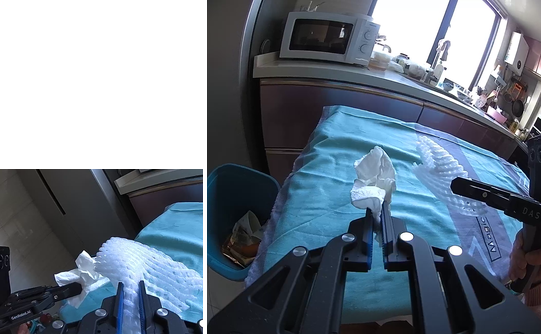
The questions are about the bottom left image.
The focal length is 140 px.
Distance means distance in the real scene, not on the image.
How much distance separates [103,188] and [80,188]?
0.520 ft

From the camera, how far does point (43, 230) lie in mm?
1397

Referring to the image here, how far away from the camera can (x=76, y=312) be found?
25.7cm

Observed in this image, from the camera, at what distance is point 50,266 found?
4.761 feet

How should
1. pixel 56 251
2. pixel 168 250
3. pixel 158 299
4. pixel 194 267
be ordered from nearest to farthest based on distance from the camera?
1. pixel 158 299
2. pixel 194 267
3. pixel 168 250
4. pixel 56 251

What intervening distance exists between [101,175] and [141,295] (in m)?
0.69

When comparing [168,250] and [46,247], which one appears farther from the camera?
[46,247]

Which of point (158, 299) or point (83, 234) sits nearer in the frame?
point (158, 299)

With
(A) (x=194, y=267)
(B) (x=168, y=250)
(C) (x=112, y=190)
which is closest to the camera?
(A) (x=194, y=267)

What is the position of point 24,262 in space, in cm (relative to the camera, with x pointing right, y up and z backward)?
(-80.1, -11.2, -127.2)

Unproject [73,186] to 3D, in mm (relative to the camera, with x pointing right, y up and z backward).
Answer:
(-182, 384, -755)

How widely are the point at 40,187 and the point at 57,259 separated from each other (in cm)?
79.0

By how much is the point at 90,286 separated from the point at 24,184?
59.42 inches

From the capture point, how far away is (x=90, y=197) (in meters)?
0.74

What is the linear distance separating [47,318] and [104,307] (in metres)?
1.51

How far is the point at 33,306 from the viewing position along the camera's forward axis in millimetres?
142

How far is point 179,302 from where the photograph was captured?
0.11 metres

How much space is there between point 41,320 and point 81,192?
1.30m

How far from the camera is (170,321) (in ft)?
0.20

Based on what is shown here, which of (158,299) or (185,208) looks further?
(185,208)

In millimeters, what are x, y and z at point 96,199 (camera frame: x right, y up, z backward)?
(-34, 281, -716)

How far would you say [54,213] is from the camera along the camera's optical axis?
1163 millimetres

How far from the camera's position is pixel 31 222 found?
1309 mm
